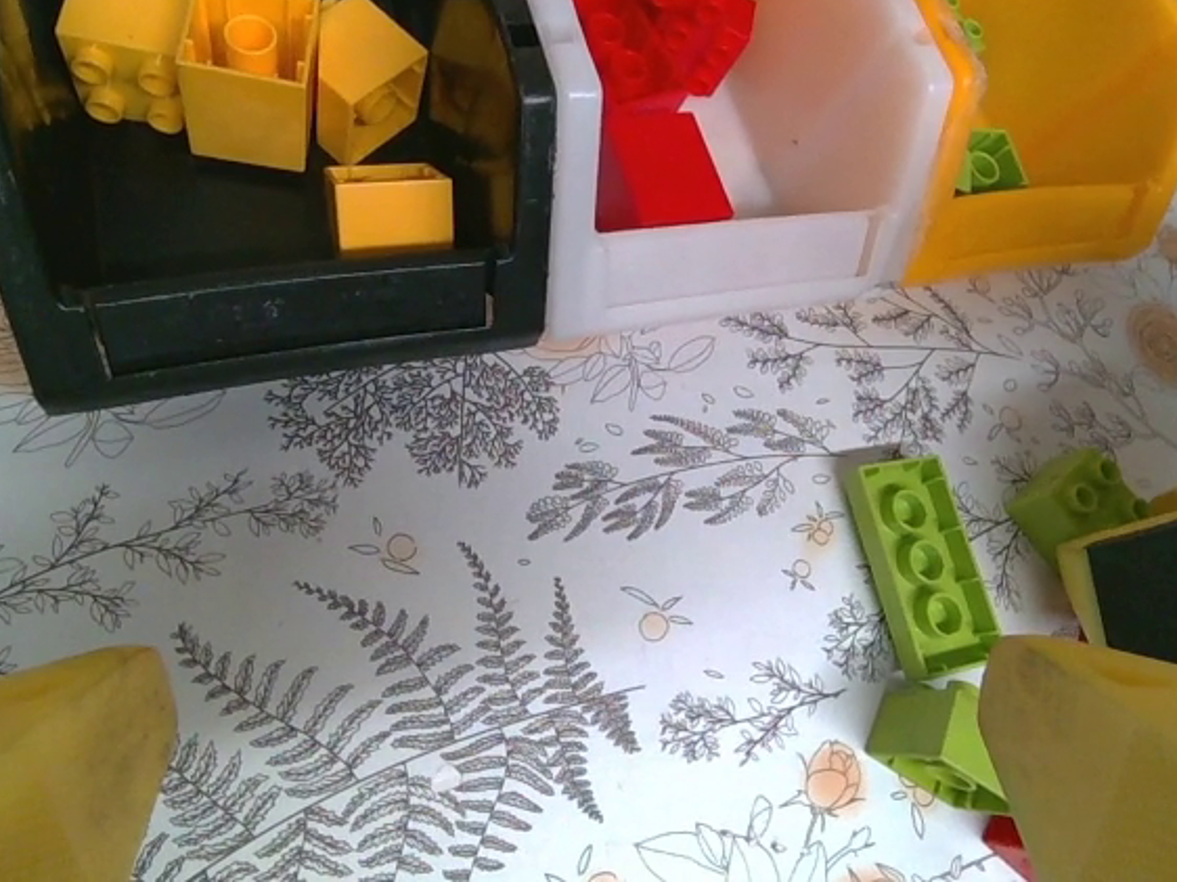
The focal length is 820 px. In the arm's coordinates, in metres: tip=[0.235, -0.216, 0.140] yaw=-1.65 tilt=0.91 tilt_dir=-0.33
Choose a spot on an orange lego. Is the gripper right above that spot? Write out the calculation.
Orange lego: at (122, 17)
Going straight down, the gripper lands at: (422, 715)
Error right in the image ≈ -0.095 m
Error up in the image ≈ 0.167 m
Image right, in the arm's axes = (cos(yaw), sin(yaw)) = (cos(-1.65), sin(-1.65)) = (-0.079, -0.997)
Image up, in the arm's axes = (-sin(yaw), cos(yaw)) = (0.997, -0.079)
Move = error right · image right + error up · image up = -0.095 · (-0.079, -0.997) + 0.167 · (0.997, -0.079) = (0.174, 0.082) m
Goal = tip + move = (0.235, -0.216) + (0.174, 0.082) = (0.409, -0.134) m
Length of the move = √(0.174² + 0.082²) = 0.192 m
Lined up (within 0.02 m)? 0.192 ≥ 0.02, so no
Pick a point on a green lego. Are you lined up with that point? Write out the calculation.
Green lego: at (922, 566)
Going straight down, the gripper lands at: (422, 715)
Error right in the image ≈ 0.150 m
Error up in the image ≈ 0.042 m
Image right, in the arm's axes = (cos(yaw), sin(yaw)) = (cos(-1.65), sin(-1.65)) = (-0.079, -0.997)
Image up, in the arm's axes = (-sin(yaw), cos(yaw)) = (0.997, -0.079)
Move = error right · image right + error up · image up = 0.150 · (-0.079, -0.997) + 0.042 · (0.997, -0.079) = (0.030, -0.153) m
Goal = tip + move = (0.235, -0.216) + (0.030, -0.153) = (0.265, -0.369) m
Length of the move = √(0.030² + (-0.153)²) = 0.156 m
Lined up (within 0.02 m)? 0.156 ≥ 0.02, so no
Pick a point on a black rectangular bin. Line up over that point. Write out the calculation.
Black rectangular bin: at (172, 254)
Going straight down, the gripper lands at: (422, 715)
Error right in the image ≈ -0.078 m
Error up in the image ≈ 0.117 m
Image right, in the arm's axes = (cos(yaw), sin(yaw)) = (cos(-1.65), sin(-1.65)) = (-0.079, -0.997)
Image up, in the arm's axes = (-sin(yaw), cos(yaw)) = (0.997, -0.079)
Move = error right · image right + error up · image up = -0.078 · (-0.079, -0.997) + 0.117 · (0.997, -0.079) = (0.123, 0.069) m
Goal = tip + move = (0.235, -0.216) + (0.123, 0.069) = (0.358, -0.147) m
Length of the move = √(0.123² + 0.069²) = 0.141 m
Lined up to begin with (within 0.02 m)? 0.141 ≥ 0.02, so no
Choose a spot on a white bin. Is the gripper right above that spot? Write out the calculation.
White bin: at (826, 126)
Going straight down, the gripper lands at: (422, 715)
Error right in the image ≈ 0.113 m
Error up in the image ≈ 0.176 m
Image right, in the arm's axes = (cos(yaw), sin(yaw)) = (cos(-1.65), sin(-1.65)) = (-0.079, -0.997)
Image up, in the arm's axes = (-sin(yaw), cos(yaw)) = (0.997, -0.079)
Move = error right · image right + error up · image up = 0.113 · (-0.079, -0.997) + 0.176 · (0.997, -0.079) = (0.167, -0.127) m
Goal = tip + move = (0.235, -0.216) + (0.167, -0.127) = (0.402, -0.343) m
Length of the move = √(0.167² + (-0.127)²) = 0.210 m
Lined up (within 0.02 m)? 0.210 ≥ 0.02, so no
